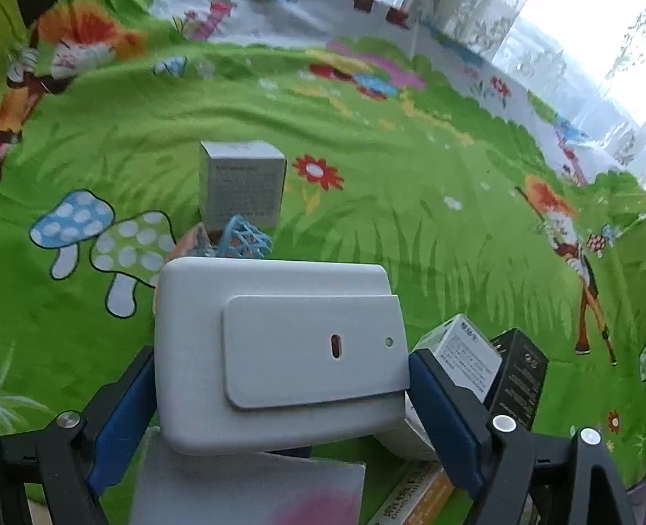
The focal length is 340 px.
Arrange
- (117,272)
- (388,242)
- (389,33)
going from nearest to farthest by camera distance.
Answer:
(117,272) < (388,242) < (389,33)

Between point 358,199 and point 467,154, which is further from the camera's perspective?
point 467,154

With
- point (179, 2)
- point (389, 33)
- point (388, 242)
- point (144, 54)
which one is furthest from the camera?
point (389, 33)

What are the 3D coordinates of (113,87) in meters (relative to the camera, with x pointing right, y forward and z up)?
(-0.164, 0.211, 0.141)

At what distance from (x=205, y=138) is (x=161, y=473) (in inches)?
8.63

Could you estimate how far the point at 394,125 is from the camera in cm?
33.0

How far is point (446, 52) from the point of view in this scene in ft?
1.46

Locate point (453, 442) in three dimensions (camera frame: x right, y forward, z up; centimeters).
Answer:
(3.6, 7.7, -4.7)

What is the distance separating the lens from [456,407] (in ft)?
0.27

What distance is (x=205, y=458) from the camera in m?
0.10

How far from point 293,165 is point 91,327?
0.18 m

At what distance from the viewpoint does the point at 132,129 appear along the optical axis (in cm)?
21.4

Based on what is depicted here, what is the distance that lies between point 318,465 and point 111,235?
16.1 cm

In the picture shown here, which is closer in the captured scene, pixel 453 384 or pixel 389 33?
pixel 453 384

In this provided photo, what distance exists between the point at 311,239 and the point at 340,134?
0.407 ft

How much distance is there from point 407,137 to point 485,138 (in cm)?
16.2

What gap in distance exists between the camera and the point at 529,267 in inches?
11.38

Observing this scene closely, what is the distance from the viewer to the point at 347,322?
4.09 inches

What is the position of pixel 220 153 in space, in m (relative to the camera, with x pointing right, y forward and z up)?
(-0.050, 0.159, 0.054)

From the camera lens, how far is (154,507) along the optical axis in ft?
0.29

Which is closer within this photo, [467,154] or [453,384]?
[453,384]

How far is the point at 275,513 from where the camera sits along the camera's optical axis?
0.10 meters

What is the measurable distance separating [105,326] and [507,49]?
0.66m
